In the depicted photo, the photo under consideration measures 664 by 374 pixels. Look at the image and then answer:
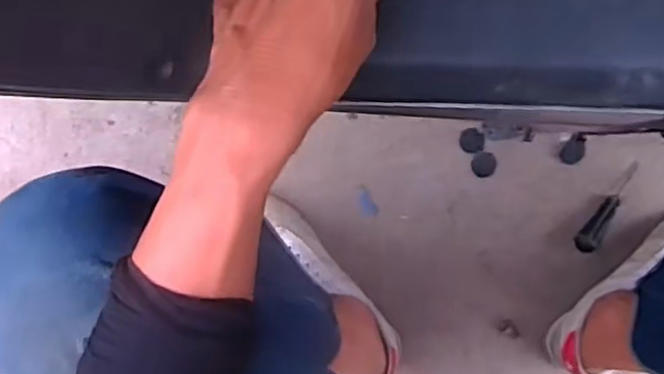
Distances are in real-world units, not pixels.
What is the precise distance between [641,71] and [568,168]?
1.177ft

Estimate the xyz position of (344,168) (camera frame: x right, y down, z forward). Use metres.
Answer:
(0.015, -0.023, 0.807)

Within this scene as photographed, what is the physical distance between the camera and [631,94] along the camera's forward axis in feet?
1.492

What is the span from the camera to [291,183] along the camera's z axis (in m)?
0.824

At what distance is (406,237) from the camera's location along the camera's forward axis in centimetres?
81.1

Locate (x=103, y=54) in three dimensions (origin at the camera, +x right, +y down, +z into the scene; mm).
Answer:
(-126, -73, 371)

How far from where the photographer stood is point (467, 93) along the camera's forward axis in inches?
18.42

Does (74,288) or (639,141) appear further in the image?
(639,141)

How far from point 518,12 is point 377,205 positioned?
1.285ft

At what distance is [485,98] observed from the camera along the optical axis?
0.469 m

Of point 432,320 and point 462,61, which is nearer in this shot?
point 462,61

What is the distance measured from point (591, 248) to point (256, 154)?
0.594 meters

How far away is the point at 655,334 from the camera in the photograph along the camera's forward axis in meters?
0.631

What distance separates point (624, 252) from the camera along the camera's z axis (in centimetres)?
79.9

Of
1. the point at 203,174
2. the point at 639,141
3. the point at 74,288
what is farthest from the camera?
the point at 639,141

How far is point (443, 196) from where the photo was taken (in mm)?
808

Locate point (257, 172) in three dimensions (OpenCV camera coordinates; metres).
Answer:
(-0.036, -0.007, 0.326)

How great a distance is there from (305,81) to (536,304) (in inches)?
22.66

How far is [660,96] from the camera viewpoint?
0.457m

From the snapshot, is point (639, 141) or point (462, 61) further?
point (639, 141)

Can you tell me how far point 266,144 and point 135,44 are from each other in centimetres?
11.8

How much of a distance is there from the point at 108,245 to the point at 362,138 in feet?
1.494

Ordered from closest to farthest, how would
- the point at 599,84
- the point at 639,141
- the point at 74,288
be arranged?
1. the point at 74,288
2. the point at 599,84
3. the point at 639,141
